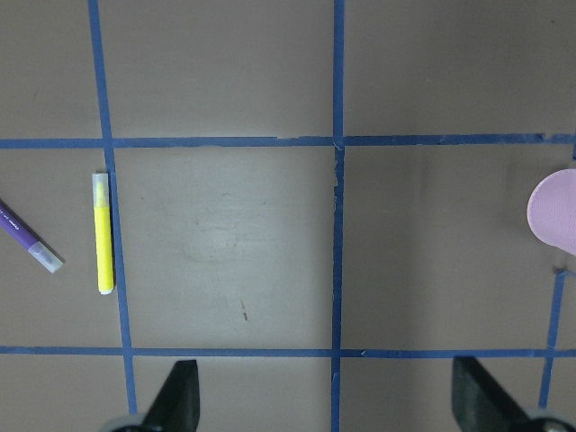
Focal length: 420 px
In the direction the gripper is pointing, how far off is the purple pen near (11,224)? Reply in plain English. The axial distance from the jaws to the purple pen near (11,224) is 291 mm.
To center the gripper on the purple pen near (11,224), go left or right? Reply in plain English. Aligning the TCP with the purple pen near (11,224) requires a shift to the left.
